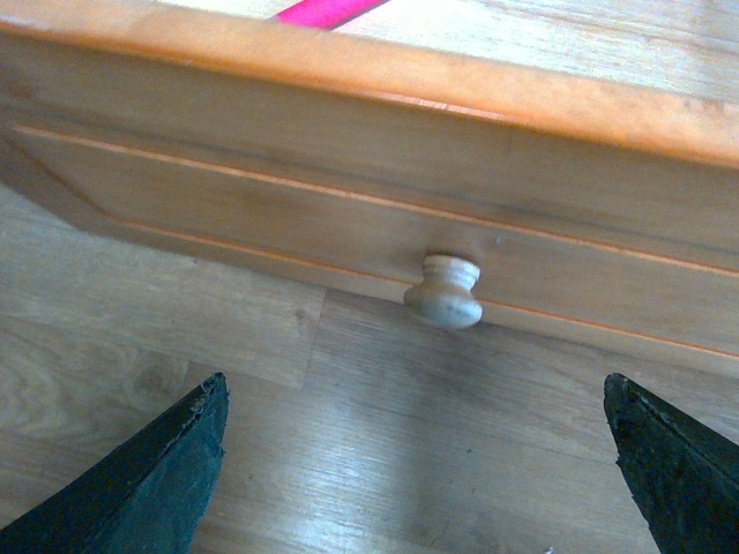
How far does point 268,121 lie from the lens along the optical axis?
0.10 m

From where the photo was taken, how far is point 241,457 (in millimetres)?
438

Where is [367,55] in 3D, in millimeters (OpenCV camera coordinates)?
(0, -42, 85)

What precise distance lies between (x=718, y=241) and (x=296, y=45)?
0.10 m

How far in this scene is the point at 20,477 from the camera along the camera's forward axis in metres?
0.44

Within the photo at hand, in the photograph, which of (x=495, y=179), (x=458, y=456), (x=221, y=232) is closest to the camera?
(x=495, y=179)

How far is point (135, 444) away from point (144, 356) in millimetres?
437

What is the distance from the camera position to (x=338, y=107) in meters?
0.09

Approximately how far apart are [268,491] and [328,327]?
0.17 metres

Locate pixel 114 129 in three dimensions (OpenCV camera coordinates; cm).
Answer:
(-6.6, -3.9, 11.7)

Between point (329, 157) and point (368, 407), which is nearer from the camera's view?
point (329, 157)

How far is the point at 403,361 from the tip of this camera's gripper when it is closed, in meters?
0.37

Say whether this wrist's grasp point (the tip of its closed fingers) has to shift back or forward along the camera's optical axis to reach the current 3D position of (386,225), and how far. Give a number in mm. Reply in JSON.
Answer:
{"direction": "forward", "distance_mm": 33}

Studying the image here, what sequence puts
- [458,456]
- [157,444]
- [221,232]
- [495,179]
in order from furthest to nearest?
[458,456]
[221,232]
[495,179]
[157,444]

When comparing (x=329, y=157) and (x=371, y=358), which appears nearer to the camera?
(x=329, y=157)

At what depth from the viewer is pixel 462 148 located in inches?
3.58

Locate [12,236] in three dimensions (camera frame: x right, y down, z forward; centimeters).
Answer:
(-40.2, -5.2, 51.0)

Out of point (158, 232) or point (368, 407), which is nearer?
point (158, 232)

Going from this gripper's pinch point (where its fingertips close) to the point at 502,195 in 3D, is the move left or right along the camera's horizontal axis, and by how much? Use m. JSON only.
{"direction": "right", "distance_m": 0.022}

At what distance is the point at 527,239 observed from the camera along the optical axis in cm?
12.0

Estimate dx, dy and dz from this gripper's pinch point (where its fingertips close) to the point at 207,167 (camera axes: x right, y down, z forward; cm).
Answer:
(-5.2, -5.4, 2.4)

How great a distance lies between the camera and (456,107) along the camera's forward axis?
82 millimetres

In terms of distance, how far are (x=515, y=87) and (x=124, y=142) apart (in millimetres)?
101

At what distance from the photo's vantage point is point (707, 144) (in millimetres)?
77

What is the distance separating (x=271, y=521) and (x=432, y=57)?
0.44 metres

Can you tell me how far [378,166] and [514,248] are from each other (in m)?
0.05

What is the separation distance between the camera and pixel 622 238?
10.9 centimetres
